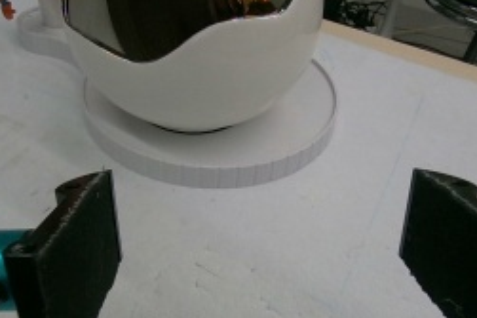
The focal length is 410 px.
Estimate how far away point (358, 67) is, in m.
0.33
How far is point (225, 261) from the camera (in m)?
0.20
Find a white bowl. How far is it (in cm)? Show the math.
Pixel: (196, 90)
Edge pixels: (76, 60), (308, 60)
Size in pixels = 308 - 76 = 232 px
Real size ≈ 11.3 cm
Distance = focal length × real size / size in pixels = 410 × 11.3 / 232 = 20.0 cm
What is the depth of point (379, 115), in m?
0.28
